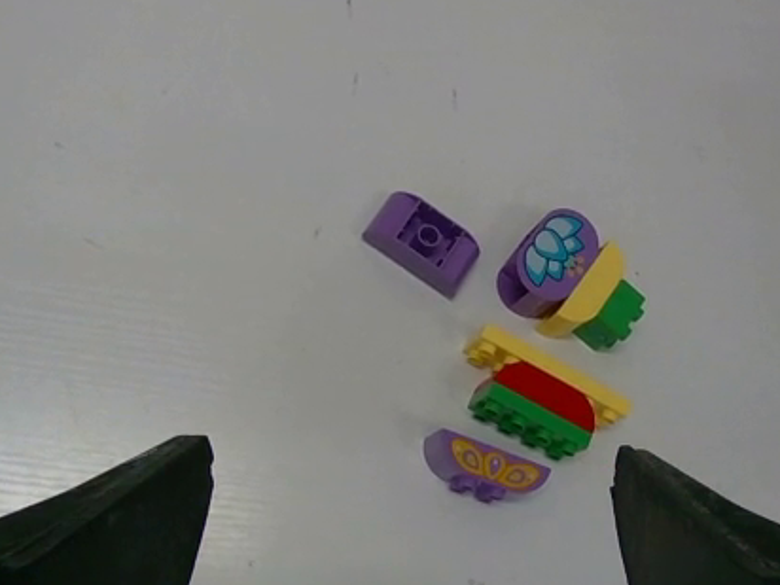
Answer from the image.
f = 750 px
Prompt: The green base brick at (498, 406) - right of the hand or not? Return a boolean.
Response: True

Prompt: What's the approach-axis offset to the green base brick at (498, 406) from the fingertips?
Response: 15.6 centimeters.

